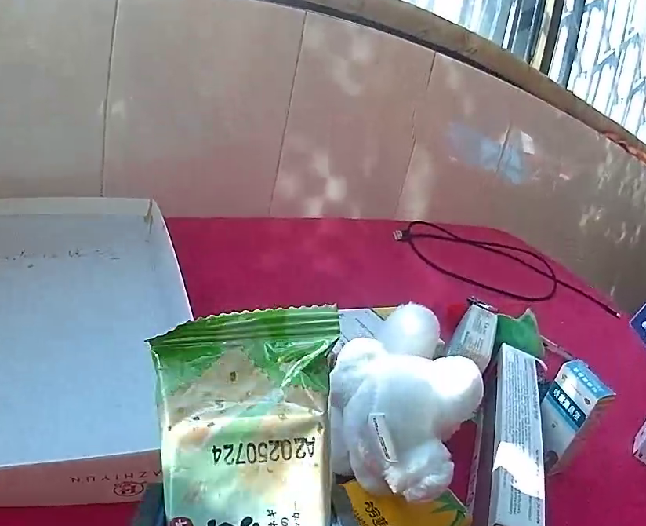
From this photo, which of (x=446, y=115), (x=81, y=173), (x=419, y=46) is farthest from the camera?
(x=446, y=115)

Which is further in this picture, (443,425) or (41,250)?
(41,250)

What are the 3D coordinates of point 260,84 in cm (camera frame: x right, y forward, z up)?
(-6.0, 49.9, 19.6)

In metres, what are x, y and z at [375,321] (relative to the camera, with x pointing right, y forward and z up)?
(0.040, 0.359, -0.043)

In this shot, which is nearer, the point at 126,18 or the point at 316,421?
the point at 316,421

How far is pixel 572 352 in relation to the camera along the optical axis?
0.460 m

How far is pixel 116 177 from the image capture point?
0.458 m

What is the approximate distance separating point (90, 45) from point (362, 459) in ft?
1.385

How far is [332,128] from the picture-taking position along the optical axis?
0.570 m

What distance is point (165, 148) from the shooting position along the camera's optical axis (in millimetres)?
475

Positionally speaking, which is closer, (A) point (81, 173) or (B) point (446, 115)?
(A) point (81, 173)

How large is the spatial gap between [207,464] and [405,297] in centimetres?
38.2

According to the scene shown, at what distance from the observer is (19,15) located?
336 mm

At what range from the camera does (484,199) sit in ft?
2.531

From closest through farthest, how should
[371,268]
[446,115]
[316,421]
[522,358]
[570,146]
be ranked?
1. [316,421]
2. [522,358]
3. [371,268]
4. [446,115]
5. [570,146]

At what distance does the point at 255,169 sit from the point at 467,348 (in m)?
0.331

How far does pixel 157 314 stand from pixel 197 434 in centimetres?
24.8

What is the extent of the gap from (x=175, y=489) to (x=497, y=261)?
61.7 centimetres

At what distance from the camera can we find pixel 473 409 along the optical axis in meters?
0.190

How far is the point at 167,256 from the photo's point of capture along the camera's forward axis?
349 millimetres

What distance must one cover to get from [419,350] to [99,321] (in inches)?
8.48

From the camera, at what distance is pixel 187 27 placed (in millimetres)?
429

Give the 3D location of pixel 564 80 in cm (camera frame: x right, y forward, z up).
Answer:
(58.6, 100.7, 46.3)
